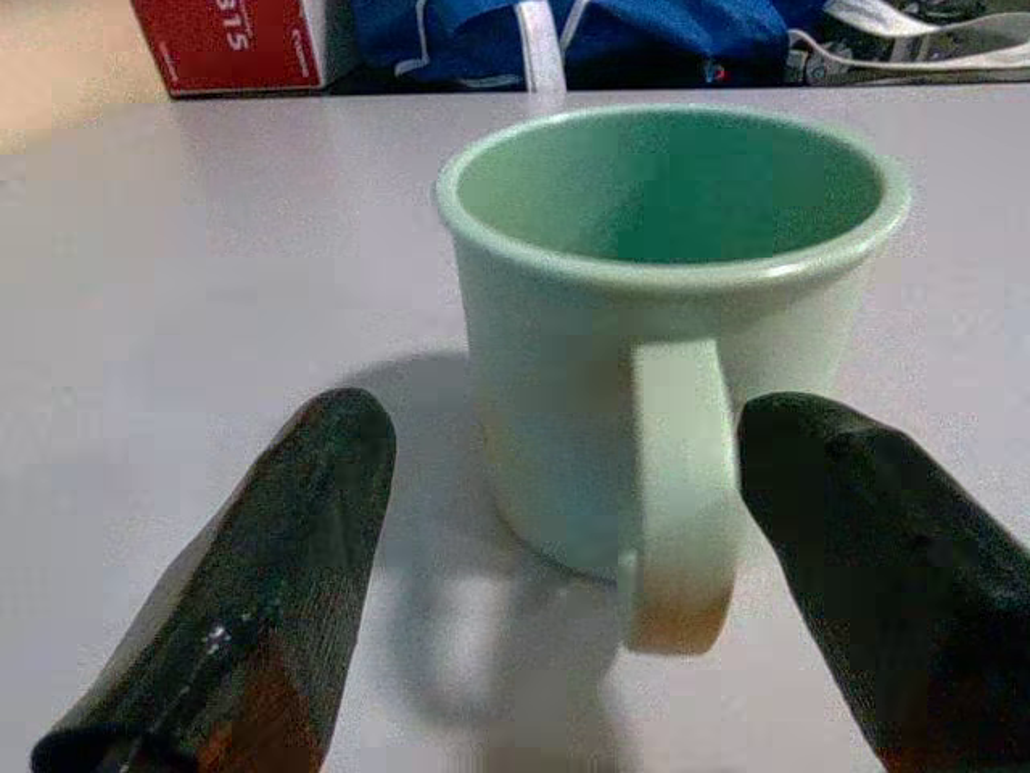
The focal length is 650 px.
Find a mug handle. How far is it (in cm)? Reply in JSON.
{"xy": [678, 554], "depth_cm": 8.0}
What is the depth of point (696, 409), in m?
0.087
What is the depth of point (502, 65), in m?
0.468
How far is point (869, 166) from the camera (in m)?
0.116
